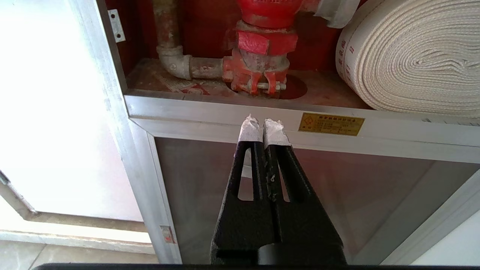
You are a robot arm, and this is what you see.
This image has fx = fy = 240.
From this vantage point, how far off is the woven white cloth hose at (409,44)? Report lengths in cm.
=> 33.8
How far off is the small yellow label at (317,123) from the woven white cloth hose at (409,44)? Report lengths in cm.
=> 16.5
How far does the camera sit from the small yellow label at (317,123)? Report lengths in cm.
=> 37.8
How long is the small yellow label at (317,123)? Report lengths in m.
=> 0.094
